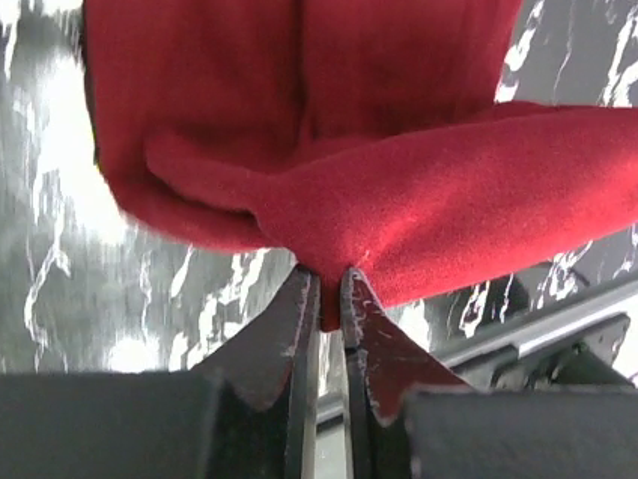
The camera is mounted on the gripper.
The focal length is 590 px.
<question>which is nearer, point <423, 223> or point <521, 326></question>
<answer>point <423, 223></answer>
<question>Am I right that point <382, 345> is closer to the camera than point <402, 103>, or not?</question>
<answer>yes</answer>
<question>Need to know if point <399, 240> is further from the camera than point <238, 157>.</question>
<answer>no</answer>
